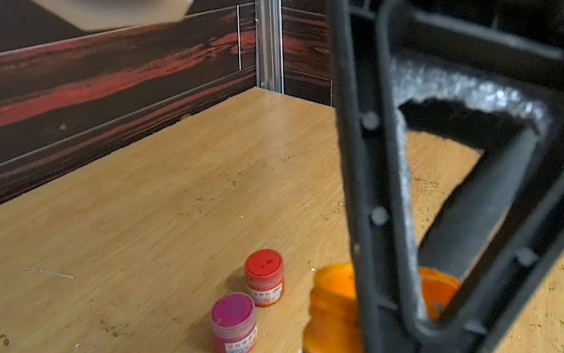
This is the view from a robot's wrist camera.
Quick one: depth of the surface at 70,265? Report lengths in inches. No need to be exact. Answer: 17
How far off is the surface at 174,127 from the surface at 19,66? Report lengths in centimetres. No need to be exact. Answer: 21
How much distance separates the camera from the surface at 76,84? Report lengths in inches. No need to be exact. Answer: 21
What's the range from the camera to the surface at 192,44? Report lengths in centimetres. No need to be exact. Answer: 66
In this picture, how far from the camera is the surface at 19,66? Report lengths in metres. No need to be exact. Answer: 0.49
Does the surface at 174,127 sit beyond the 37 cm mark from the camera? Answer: Yes
